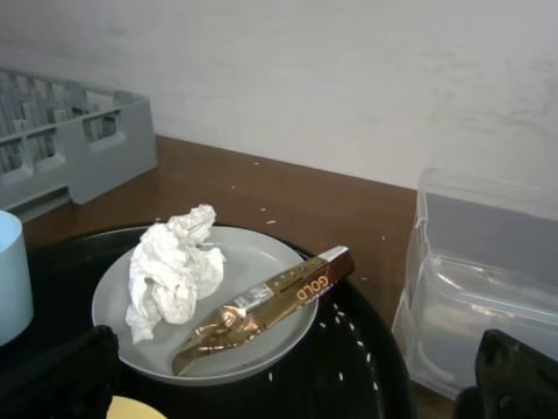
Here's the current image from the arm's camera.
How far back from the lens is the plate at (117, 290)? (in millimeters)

330mm.

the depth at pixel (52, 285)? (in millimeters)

348mm.

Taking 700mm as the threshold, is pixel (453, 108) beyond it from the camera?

No.

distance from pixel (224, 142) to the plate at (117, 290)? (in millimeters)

403mm.

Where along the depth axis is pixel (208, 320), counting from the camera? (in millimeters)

301mm.

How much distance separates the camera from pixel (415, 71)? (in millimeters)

533mm.

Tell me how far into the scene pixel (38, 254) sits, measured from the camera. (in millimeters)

359mm.

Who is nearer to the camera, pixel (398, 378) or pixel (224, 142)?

Pixel (398, 378).

